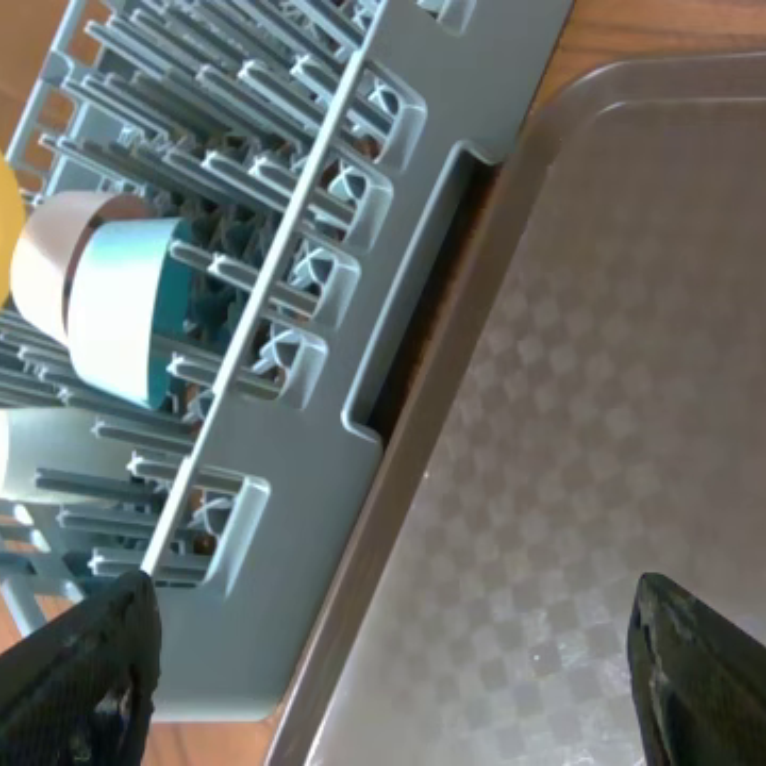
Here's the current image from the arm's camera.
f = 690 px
Input: Relative to the gripper, is the brown tray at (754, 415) on the left? (Y/N)
Output: N
Input: The brown tray — depth?
Output: 24.1 centimeters
